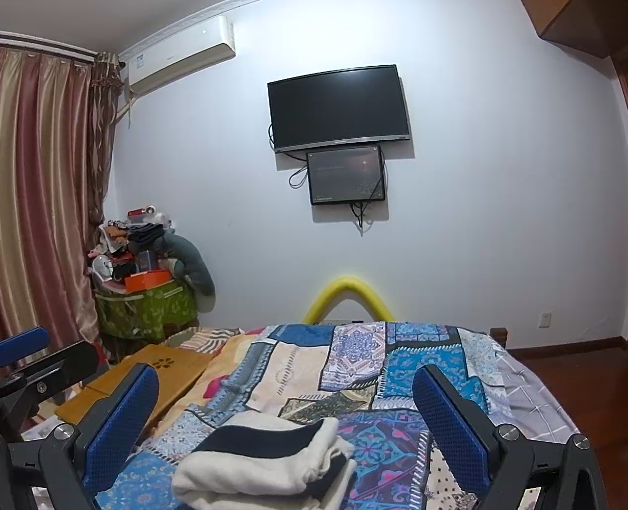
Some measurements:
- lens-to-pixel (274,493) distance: 0.25 meters
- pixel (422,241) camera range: 1.57 meters
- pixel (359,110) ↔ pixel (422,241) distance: 0.77 meters
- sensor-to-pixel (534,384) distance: 0.57 meters
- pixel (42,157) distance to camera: 1.27 meters
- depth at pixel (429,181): 1.52 meters
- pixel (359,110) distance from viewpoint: 1.47 meters
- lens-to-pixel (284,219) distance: 1.74 meters
